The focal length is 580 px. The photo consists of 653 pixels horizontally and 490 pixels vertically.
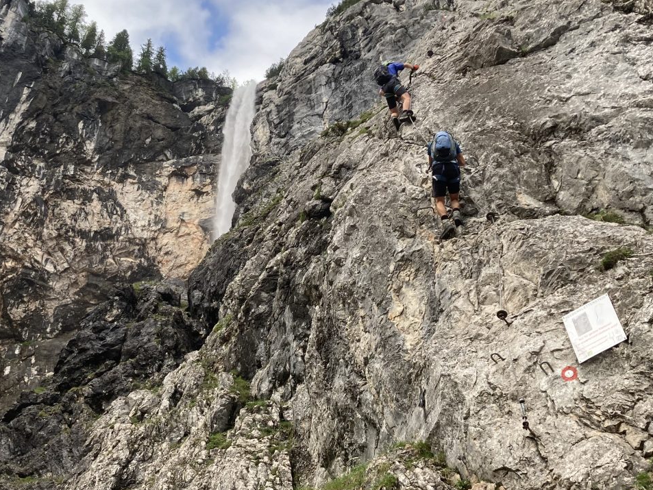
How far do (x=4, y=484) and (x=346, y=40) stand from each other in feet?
125

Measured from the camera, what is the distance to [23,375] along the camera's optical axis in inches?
1622

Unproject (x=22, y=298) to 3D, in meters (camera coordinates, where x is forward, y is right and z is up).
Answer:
(43.57, -23.46, -4.09)

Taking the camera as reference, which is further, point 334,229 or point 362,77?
point 362,77

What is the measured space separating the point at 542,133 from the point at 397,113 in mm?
5154

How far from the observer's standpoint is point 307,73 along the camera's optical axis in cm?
4825

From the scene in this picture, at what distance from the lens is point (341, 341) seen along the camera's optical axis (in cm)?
1454

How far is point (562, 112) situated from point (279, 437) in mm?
10892

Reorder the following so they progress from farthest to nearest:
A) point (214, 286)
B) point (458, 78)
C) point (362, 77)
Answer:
point (362, 77), point (214, 286), point (458, 78)

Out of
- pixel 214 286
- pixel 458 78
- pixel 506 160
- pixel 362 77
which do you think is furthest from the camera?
pixel 362 77

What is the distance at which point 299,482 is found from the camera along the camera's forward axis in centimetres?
1441

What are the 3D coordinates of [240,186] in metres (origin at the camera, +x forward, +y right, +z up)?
(45.97, -6.97, 4.77)

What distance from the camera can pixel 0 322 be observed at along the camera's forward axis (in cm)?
4248

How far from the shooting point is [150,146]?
51.9 m

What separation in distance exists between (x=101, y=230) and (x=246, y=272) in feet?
91.1

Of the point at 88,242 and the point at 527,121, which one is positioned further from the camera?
the point at 88,242

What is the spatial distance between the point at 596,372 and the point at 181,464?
13.0 metres

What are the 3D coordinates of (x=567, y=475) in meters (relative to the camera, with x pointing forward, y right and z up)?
(7.64, 2.95, -2.83)

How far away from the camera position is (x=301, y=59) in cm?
5085

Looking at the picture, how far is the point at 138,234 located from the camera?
48.8m

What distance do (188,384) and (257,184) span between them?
23825 mm

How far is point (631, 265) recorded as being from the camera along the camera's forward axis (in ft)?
30.5

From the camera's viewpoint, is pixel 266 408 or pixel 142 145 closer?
pixel 266 408
